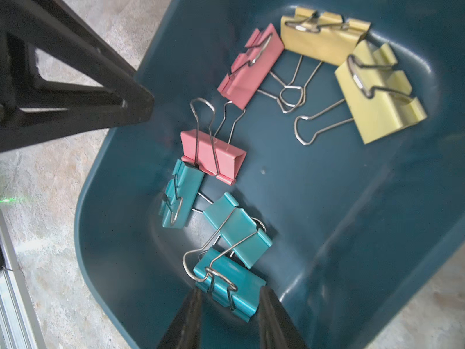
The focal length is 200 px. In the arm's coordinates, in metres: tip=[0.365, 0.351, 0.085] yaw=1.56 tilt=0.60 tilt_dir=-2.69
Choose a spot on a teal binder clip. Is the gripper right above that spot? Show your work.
Teal binder clip: pixel (237, 283)
Spot straight below the gripper: (251, 264)
Gap right in the picture ≈ -0.010 m
Gap up in the picture ≈ -0.013 m
Picture right, in the arm's axes = (cos(yaw), sin(yaw)) = (cos(1.56), sin(1.56)) = (0.011, 1.000)
Picture up, in the arm's axes = (-sin(yaw), cos(yaw)) = (-1.000, 0.011)
Move = gap right × picture right + gap up × picture up = -0.010 × (0.011, 1.000) + (-0.013) × (-1.000, 0.011) = (0.013, -0.010) m
Target = tip + move = (0.365, 0.351) + (0.013, -0.010) = (0.378, 0.341) m
Distance to move = √(0.013² + (-0.010)²) = 0.016 m
Lined up (within 0.02 m)? 0.016 < 0.02, so yes
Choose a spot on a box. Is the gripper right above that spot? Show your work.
Box: pixel (336, 211)
Spot straight below the gripper: (251, 264)
Gap right in the picture ≈ 0.058 m
Gap up in the picture ≈ 0.037 m
Picture right, in the arm's axes = (cos(yaw), sin(yaw)) = (cos(1.56), sin(1.56)) = (0.011, 1.000)
Picture up, in the arm's axes = (-sin(yaw), cos(yaw)) = (-1.000, 0.011)
Move = gap right × picture right + gap up × picture up = 0.058 × (0.011, 1.000) + 0.037 × (-1.000, 0.011) = (-0.036, 0.058) m
Target = tip + move = (0.365, 0.351) + (-0.036, 0.058) = (0.329, 0.409) m
Distance to move = √((-0.036)² + 0.058²) = 0.068 m
Lined up (within 0.02 m)? 0.068 ≥ 0.02, so no
